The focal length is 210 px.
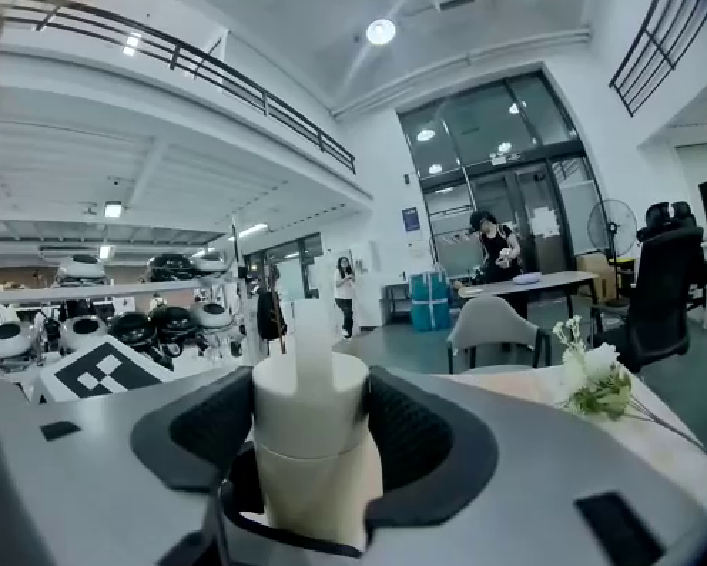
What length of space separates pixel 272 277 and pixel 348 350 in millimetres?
1673

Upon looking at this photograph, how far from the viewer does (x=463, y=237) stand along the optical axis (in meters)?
3.87

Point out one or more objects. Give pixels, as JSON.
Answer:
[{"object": "lid", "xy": [308, 398]}]

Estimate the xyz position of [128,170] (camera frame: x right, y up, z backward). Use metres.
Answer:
(-2.419, 1.217, -1.376)

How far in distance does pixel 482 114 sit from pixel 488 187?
161.6 cm

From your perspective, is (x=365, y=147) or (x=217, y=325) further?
(x=365, y=147)

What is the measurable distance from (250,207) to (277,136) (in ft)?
6.45

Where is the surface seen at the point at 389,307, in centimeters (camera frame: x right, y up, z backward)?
(75.6, -50.3, -452.3)

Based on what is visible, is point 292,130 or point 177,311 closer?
point 177,311

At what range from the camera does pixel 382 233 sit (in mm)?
4479

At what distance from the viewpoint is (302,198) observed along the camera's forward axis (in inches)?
148.77

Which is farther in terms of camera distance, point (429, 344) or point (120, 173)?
point (429, 344)

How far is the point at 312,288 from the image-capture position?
18.085 ft

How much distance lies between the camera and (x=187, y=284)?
1.23m

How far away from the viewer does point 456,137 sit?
3807 millimetres

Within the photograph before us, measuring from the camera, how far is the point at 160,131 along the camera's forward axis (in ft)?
3.33

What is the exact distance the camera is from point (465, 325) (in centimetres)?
121.0

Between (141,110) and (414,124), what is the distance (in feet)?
16.30
